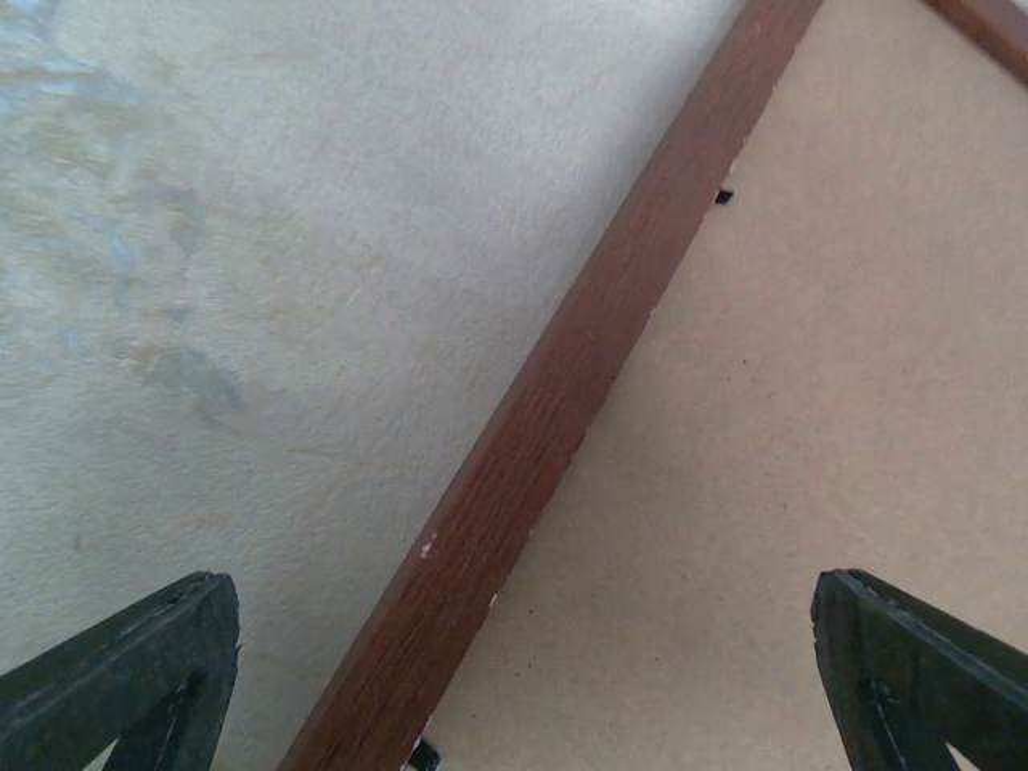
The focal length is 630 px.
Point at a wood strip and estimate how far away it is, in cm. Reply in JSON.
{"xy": [387, 686], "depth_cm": 10.5}
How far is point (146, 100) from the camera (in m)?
0.115
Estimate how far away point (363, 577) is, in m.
0.114
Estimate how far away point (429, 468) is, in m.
0.122
